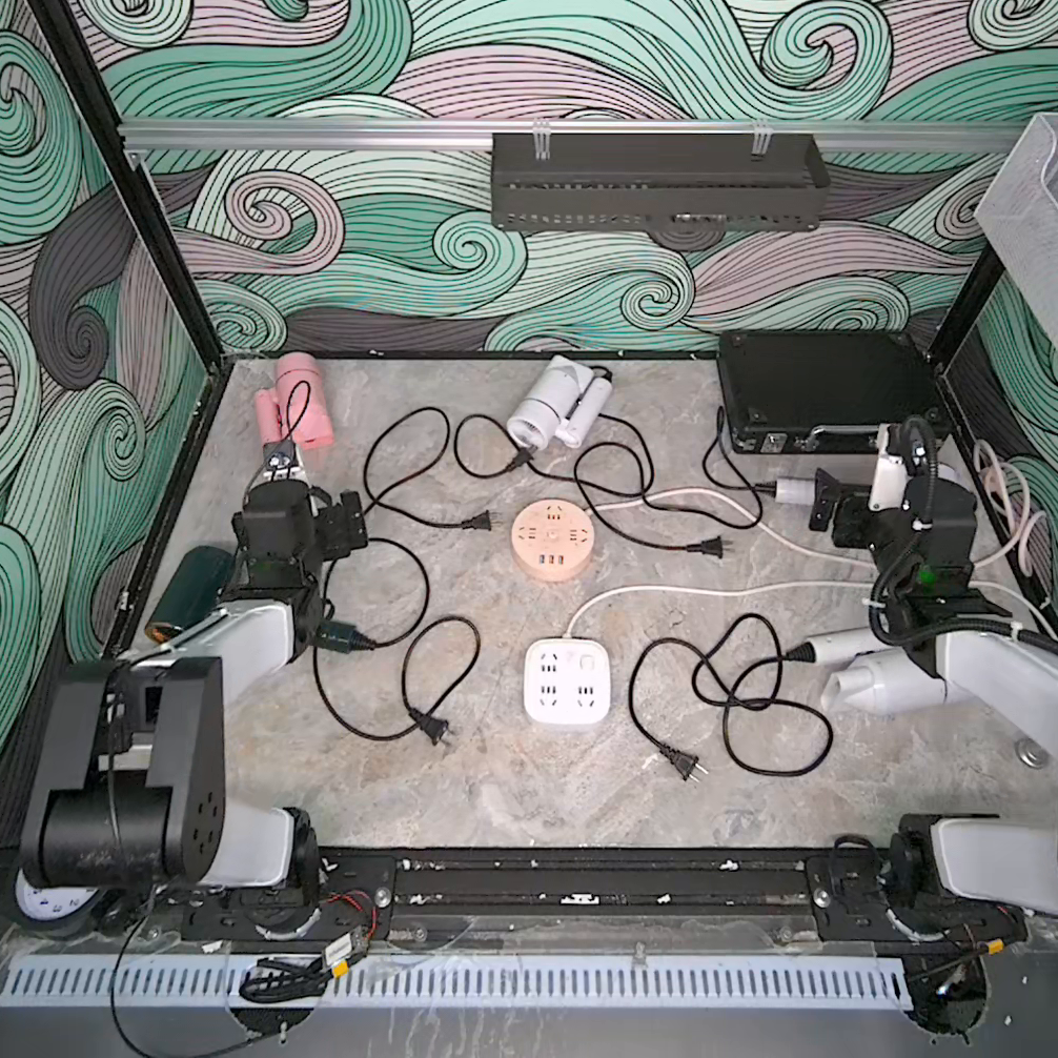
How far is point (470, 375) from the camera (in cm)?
121.3
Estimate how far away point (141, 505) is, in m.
1.07
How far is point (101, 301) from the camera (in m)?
0.98
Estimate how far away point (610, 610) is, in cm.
95.0
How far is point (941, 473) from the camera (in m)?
1.01
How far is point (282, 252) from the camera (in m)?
1.14
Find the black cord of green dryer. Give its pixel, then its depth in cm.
(431, 727), 84.6 cm
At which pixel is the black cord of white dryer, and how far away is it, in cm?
(704, 546), 99.4 cm
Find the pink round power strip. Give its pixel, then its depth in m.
(552, 540), 0.986 m
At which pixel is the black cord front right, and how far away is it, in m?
(806, 654), 0.887 m
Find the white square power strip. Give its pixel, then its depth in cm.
(568, 682), 86.8 cm
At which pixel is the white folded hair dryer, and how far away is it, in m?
(568, 402), 1.127 m
